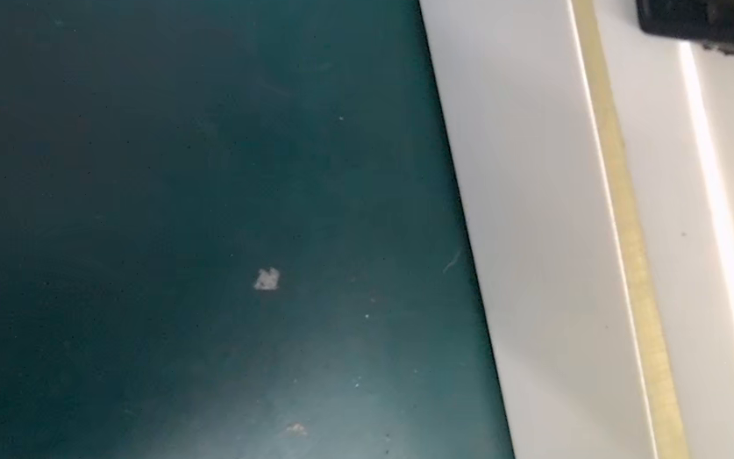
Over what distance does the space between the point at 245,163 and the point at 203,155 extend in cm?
1.0

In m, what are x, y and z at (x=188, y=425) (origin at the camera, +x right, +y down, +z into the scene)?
(-0.041, 0.044, 0.162)

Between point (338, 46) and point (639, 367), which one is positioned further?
point (338, 46)

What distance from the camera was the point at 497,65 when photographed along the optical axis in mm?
159

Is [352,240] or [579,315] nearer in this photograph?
[579,315]

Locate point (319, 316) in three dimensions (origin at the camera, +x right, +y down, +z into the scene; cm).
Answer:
(-1.1, 2.3, 17.5)

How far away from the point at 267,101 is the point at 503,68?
0.065 m

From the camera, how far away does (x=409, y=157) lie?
0.612 ft

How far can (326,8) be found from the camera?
6.98 inches

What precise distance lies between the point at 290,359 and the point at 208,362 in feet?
0.067

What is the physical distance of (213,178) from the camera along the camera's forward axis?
16.5cm

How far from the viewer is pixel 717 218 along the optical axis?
112 mm

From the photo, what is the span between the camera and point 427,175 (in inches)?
7.43

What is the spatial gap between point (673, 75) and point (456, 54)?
75mm

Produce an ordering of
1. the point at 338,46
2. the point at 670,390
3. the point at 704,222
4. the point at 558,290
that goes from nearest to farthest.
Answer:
1. the point at 704,222
2. the point at 670,390
3. the point at 558,290
4. the point at 338,46

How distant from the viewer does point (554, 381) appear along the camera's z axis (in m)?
0.168

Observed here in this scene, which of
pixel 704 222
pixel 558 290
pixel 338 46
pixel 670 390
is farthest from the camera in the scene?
pixel 338 46

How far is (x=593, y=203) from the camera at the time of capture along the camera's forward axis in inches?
5.46

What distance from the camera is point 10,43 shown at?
0.491 ft

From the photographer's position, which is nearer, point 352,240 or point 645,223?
point 645,223

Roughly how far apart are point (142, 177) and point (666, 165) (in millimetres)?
124

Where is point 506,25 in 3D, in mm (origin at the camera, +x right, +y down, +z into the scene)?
(38, -51, 152)

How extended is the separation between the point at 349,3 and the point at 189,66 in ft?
0.160
